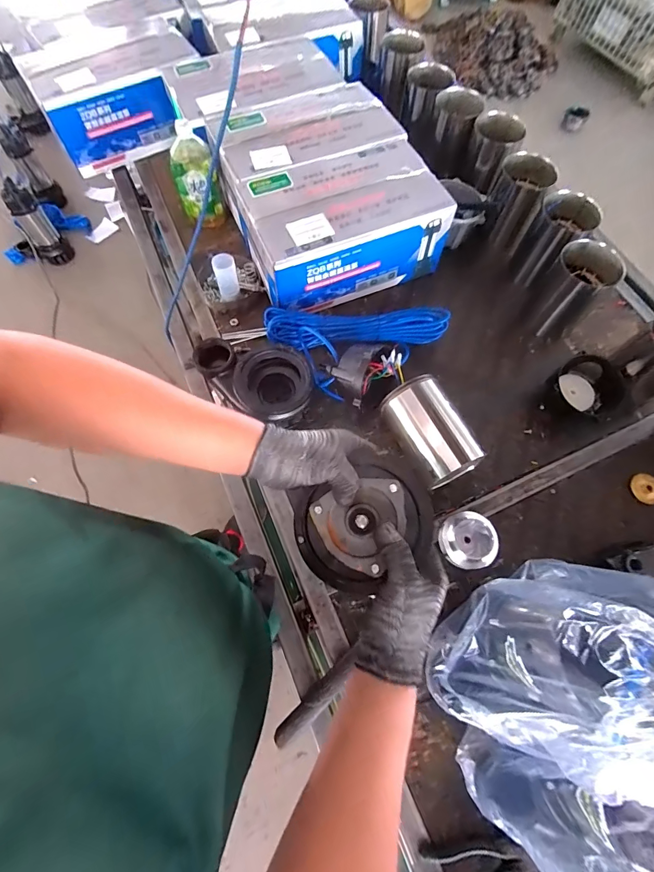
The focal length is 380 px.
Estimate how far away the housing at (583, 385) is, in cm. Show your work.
Edge pixels: (544, 388), (625, 388)
Actual size ≈ 16.4 cm
Apparent size = 625 - 544 = 81 px
Depth = focal length · actual size / apparent size = 380 · 16.4 / 81 = 76.9 cm
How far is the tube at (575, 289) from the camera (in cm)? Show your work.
Edge pixels: (525, 328), (612, 248)
Actual size ≈ 25.3 cm
Apparent size = √((612 - 525)² + (328 - 248)²) = 118 px
Depth = focal length · actual size / apparent size = 380 · 25.3 / 118 = 81.5 cm
